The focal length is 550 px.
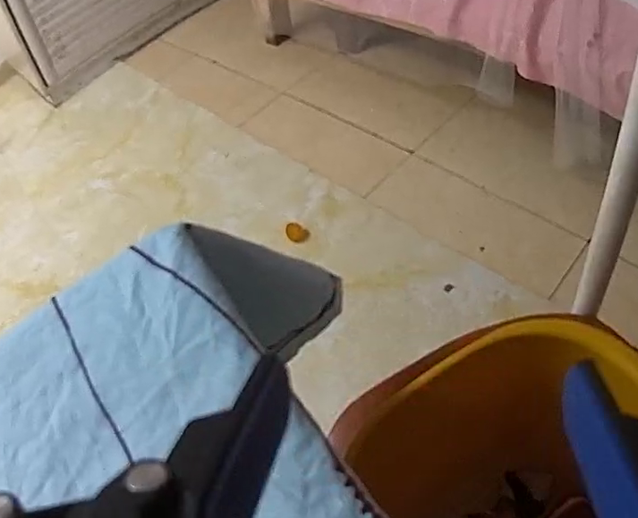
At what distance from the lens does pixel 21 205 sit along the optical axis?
1.59m

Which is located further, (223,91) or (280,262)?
(223,91)

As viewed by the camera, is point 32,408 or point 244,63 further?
point 244,63

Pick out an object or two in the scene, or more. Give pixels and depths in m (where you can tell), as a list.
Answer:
- yellow bin [607,356]
- light blue cloth [79,392]: 0.252 m
- orange scrap [298,233]: 1.297 m

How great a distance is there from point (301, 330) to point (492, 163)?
1010 mm

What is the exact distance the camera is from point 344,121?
1.50 metres

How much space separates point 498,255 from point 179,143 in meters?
0.98

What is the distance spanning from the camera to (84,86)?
1.94m

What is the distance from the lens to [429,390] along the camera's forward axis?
0.34 meters

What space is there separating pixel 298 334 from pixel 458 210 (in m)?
0.88

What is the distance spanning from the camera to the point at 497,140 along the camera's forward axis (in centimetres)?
135.3

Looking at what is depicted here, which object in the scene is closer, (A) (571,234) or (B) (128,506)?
(B) (128,506)

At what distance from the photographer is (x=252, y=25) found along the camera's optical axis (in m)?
1.95

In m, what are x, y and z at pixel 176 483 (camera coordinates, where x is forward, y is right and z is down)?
(0.081, -0.024, 0.035)

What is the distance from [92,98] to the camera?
186.8cm

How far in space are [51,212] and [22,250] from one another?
14.8 cm

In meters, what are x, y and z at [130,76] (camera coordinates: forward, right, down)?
(1.901, -0.726, -0.660)

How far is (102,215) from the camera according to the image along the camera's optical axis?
4.838ft
